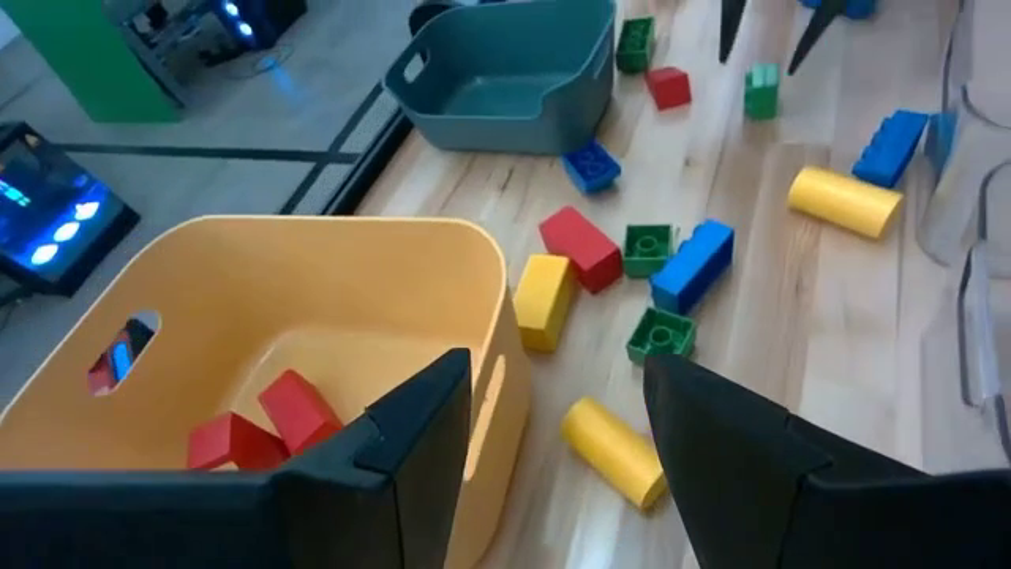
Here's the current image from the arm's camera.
> With the yellow bin seen at column 338, row 299 as the goal, is the required motion of the red block seen at column 574, row 237 to the left or to the right in the image?
Left.
> What horizontal direction, left or right, takes the yellow bin seen at column 338, row 299 to the yellow cylinder block seen at column 605, row 441 in this picture?
Right.
> The yellow bin seen at column 338, row 299 is the destination. Which way should the blue brick seen at column 697, row 266 be pushed: left or right?
Left.
